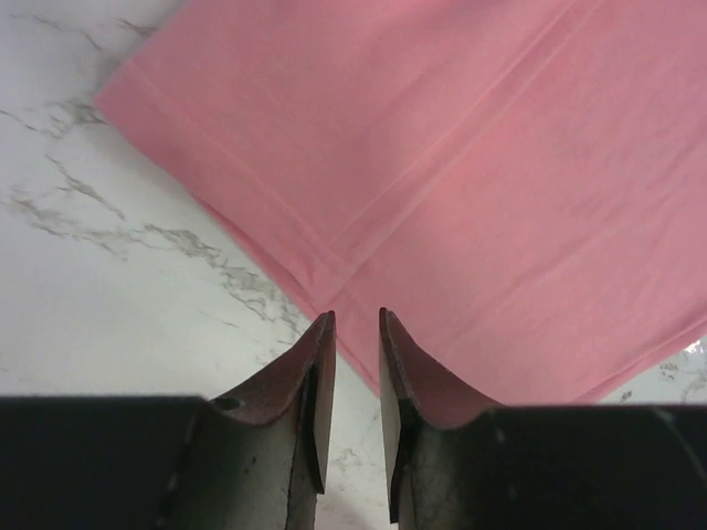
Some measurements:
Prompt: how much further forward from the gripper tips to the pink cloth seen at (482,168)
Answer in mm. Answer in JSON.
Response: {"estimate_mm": 94}

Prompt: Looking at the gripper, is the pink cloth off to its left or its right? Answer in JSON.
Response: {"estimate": "right"}

